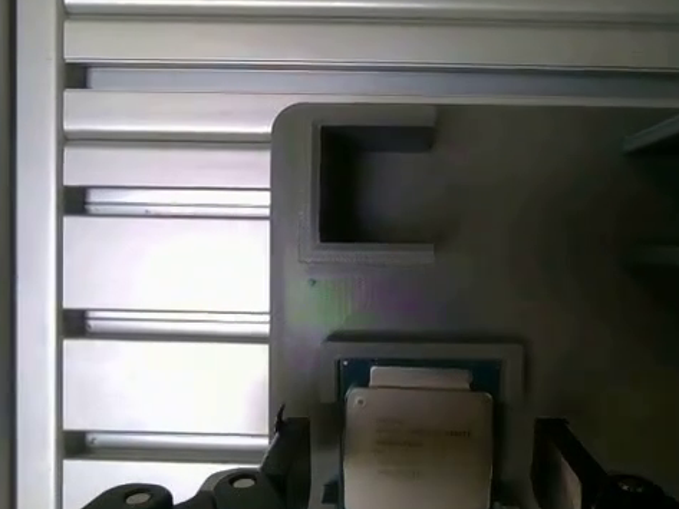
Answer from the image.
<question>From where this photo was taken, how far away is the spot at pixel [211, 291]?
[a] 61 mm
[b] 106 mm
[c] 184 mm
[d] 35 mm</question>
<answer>c</answer>
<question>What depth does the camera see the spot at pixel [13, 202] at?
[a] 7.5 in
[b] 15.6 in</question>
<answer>a</answer>
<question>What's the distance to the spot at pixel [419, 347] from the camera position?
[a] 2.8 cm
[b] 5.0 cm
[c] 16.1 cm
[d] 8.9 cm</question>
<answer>c</answer>
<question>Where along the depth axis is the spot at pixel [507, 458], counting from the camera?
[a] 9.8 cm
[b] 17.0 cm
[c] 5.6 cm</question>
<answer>b</answer>
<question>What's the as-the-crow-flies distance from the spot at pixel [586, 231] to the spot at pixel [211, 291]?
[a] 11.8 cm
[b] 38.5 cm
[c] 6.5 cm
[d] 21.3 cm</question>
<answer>a</answer>
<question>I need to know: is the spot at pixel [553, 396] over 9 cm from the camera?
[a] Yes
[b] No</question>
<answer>a</answer>
